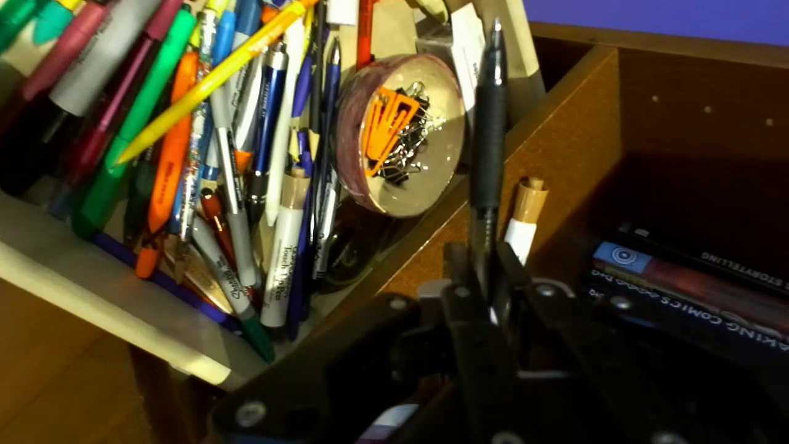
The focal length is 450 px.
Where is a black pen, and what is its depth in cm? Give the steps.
Position in the image: (486, 177)
Opposite edges: (472, 156), (504, 158)
Apparent span = sqrt((504 - 472)^2 + (158 - 156)^2) = 32 px
Physical span ≈ 1.1 cm
Depth = focal length * physical span / apparent span = 450 * 1.1 / 32 = 15.5 cm
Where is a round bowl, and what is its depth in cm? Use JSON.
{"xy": [401, 201], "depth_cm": 33.2}
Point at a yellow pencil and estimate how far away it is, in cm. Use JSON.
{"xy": [264, 37], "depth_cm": 25.3}
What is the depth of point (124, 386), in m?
0.263
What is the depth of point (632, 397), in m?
0.079
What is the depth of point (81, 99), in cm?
21.7
